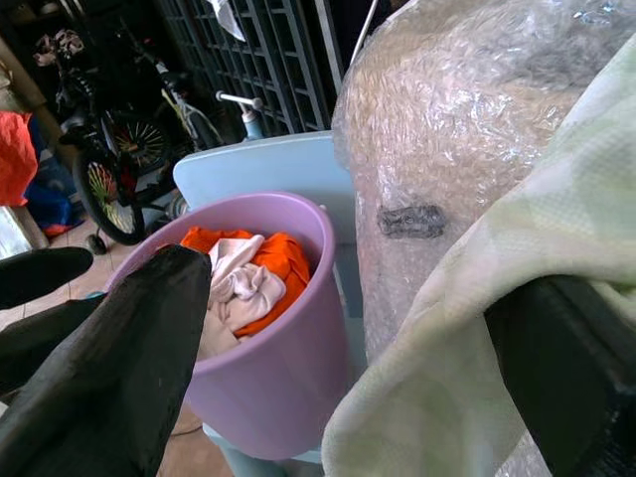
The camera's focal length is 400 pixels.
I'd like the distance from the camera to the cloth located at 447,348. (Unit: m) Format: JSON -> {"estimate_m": 0.085}
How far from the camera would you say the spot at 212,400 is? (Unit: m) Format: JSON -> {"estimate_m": 0.429}
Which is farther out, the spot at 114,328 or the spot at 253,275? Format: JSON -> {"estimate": "spot at 253,275"}
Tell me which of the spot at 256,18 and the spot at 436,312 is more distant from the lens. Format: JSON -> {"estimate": "spot at 256,18"}
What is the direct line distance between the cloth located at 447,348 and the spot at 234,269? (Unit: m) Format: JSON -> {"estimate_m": 0.460}
